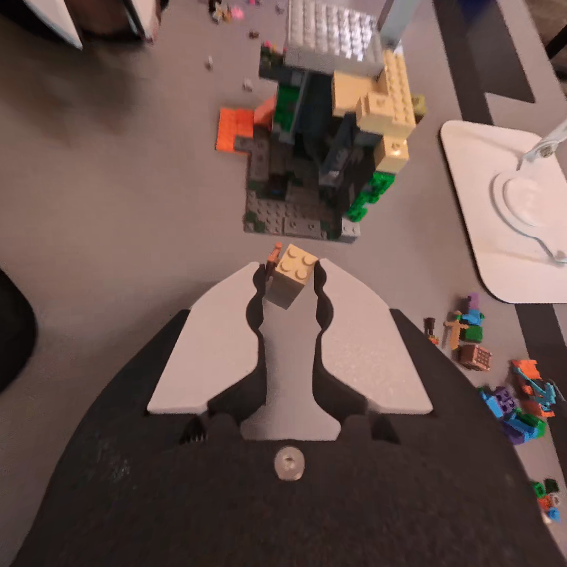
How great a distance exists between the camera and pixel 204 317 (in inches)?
3.58

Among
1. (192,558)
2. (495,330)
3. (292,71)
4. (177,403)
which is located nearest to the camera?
(192,558)

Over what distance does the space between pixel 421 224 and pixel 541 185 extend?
0.18 m

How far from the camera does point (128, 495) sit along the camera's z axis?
0.05 m

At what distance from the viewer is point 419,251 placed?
0.25m

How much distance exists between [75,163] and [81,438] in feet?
0.78

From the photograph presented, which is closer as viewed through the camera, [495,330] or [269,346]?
[269,346]

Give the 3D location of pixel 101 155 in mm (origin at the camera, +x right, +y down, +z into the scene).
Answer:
(-151, -107, 219)

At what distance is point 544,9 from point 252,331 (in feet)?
12.04

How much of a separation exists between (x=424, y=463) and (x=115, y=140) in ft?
0.95

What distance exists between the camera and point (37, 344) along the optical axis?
17.1cm

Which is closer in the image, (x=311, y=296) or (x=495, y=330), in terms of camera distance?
(x=311, y=296)

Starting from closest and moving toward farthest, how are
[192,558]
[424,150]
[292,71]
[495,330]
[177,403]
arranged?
1. [192,558]
2. [177,403]
3. [292,71]
4. [495,330]
5. [424,150]

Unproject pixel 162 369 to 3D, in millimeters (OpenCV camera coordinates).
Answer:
(-33, 24, 73)

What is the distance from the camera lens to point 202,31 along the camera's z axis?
0.928 feet

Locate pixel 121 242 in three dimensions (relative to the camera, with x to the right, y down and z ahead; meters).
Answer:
(-0.123, -0.031, 0.200)

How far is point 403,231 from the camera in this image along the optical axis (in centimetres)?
25.0

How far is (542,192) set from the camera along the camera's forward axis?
0.935ft

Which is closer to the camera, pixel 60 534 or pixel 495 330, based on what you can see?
pixel 60 534

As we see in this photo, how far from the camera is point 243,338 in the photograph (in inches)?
3.24

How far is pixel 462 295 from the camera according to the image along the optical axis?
240mm

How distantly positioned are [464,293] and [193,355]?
0.26 m

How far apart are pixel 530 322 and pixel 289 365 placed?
240 millimetres
